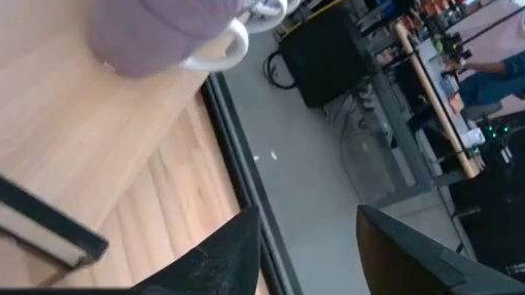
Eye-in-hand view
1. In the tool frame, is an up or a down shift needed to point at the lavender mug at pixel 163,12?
Up.
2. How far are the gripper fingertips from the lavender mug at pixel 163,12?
6.8 inches.
